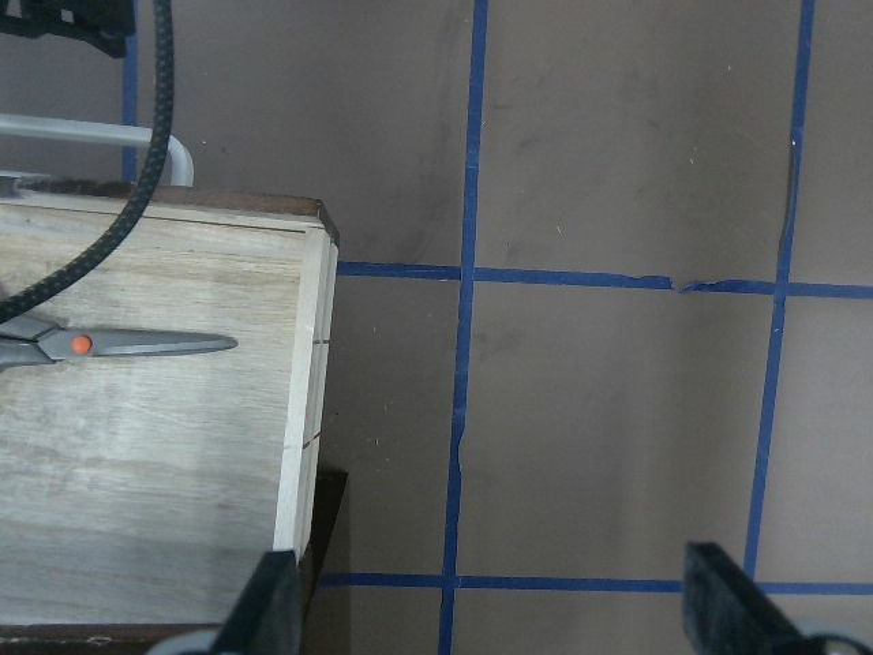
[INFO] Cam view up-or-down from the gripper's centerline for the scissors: up
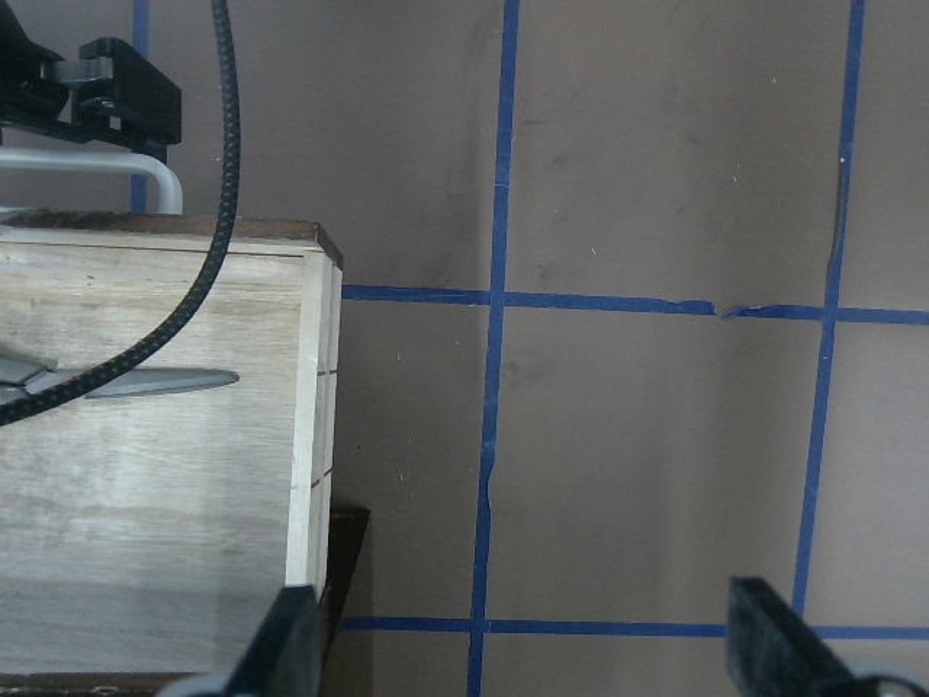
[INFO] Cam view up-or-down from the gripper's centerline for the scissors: up
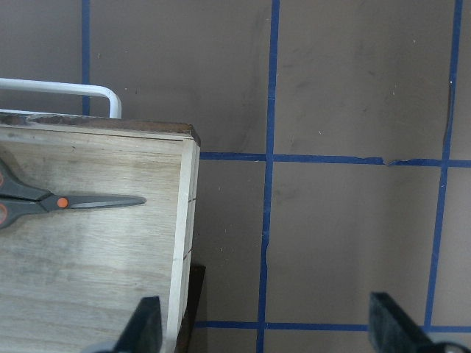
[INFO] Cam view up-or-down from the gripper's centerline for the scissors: up
